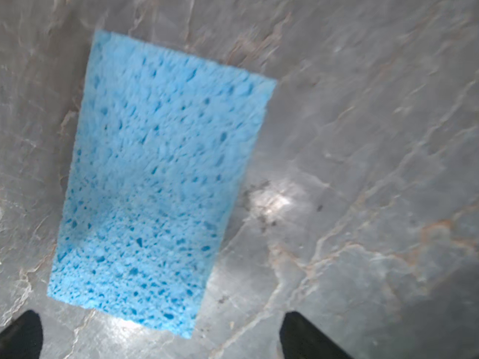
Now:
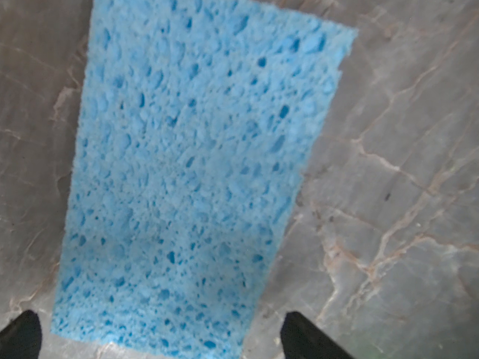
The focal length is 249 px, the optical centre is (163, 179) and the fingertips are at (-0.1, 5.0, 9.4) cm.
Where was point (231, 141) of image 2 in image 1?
[185, 157]
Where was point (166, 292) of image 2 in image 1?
[135, 270]
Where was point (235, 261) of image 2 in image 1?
[188, 249]
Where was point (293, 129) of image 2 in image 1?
[231, 150]
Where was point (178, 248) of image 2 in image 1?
[145, 235]
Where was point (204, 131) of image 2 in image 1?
[165, 148]
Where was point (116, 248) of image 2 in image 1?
[98, 232]
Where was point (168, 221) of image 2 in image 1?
[138, 214]
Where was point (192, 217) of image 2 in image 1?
[155, 212]
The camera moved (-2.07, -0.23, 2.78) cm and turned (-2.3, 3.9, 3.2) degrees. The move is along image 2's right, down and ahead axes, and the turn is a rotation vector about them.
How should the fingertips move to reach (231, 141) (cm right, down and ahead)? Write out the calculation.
Match in image 1: (185, 157)
Lens distortion: small
With the camera's turn undone = (185, 157) rotated by (2.3, -3.9, -3.2) degrees = (167, 146)
Shift in x = 167 - 231 = -64 px
Pixels from centre = 167 - 163 = 4 px
Depth = (focal length * move right - pixels from centre * move ahead) / shift = (249 * (-2.07) - 4 * 2.78) / (-64) = (-515.43 - 11.12) / (-64) = -526.55 / (-64) = 8.2 cm
Right of the camera = (x - centre x) * depth / focal length = (231 - 163) * 8.2 / 249 = 2.2 cm
Down from the camera = (y - centre y) * depth / focal length = (141 - 179) * 8.2 / 249 = -1.3 cm
Offset = (right, down, depth) - fingertips = (2.2, -1.3, 8.2) - (-0.1, 5.0, 9.4) = (2.3, -6.3, -1.2) cm
Between the fingers? no
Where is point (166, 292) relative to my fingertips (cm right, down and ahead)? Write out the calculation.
Match in image 1: (135, 270)
Lens distortion: small
With the camera's turn undone = (135, 270) rotated by (2.3, -3.9, -3.2) degrees = (123, 261)
Shift in x = 123 - 166 = -43 px
Pixels from centre = 123 - 163 = -40 px
Depth = (focal length * move right - pixels from centre * move ahead) / shift = (249 * (-2.07) - (-40) * 2.78) / (-43) = (-515.43 - (-111.2)) / (-43) = -404.23 / (-43) = 9.4 cm
Right of the camera ~ 0.1 cm
Down from the camera ~ 4.0 cm
Offset = (right, down, depth) - fingertips = (0.1, 4.0, 9.4) - (-0.1, 5.0, 9.4) = (0.2, -1.0, 0.0) cm
Between the fingers? yes
